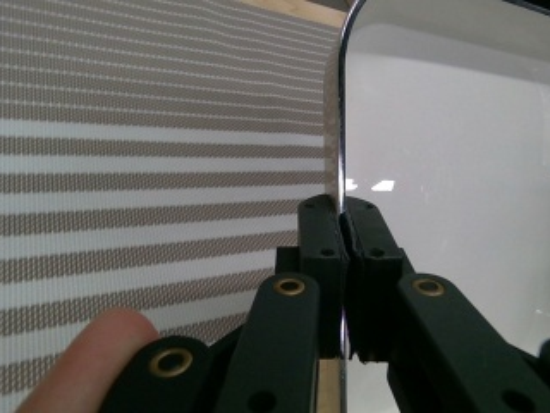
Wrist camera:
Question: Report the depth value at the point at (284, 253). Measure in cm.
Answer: Approximately 8.9 centimetres

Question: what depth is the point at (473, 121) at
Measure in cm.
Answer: Approximately 16.5 centimetres

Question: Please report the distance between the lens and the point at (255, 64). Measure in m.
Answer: Approximately 0.312 metres

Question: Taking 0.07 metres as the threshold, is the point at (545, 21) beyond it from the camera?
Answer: Yes

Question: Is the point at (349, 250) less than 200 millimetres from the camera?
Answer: Yes

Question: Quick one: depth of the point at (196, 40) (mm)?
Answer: Approximately 298 millimetres

